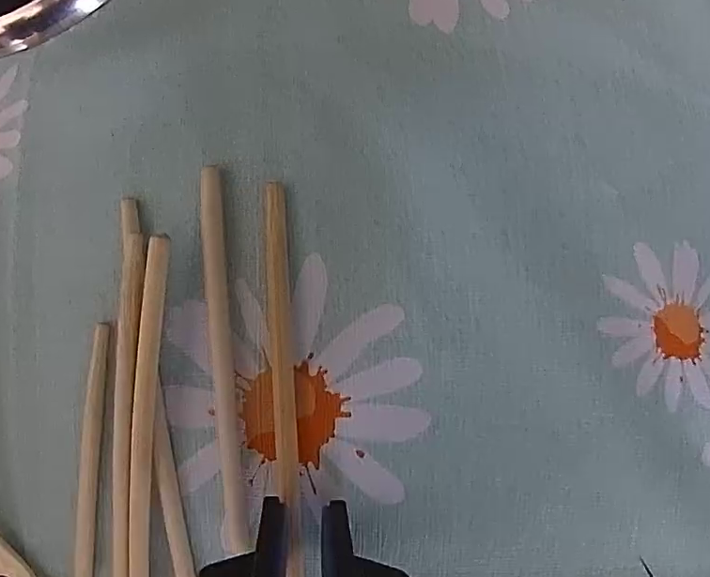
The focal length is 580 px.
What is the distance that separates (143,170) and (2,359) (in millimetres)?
66

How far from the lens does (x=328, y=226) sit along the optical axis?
130mm

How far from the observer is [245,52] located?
0.137 meters

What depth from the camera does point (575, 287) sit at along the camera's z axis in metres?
0.121

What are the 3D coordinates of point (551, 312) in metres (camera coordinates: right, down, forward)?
(0.043, 0.004, 0.121)

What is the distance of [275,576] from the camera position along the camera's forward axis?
0.086 meters

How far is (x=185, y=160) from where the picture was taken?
0.136m

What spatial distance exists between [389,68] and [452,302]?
0.058 m

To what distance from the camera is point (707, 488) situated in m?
0.111

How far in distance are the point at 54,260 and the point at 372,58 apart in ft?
0.316

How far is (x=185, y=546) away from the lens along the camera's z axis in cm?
12.5

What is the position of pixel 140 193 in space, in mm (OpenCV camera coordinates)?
(-53, -25, 137)

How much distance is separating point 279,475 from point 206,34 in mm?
114

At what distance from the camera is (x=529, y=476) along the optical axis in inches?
4.63

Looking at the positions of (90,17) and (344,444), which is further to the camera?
(90,17)

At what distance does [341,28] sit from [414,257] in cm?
6.1

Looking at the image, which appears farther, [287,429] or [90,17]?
[90,17]

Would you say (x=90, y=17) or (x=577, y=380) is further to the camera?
(x=90, y=17)

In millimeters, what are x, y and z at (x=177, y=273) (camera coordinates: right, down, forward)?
(-42, -4, 134)

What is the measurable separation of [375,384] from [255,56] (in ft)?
0.282

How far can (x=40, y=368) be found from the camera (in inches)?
5.38
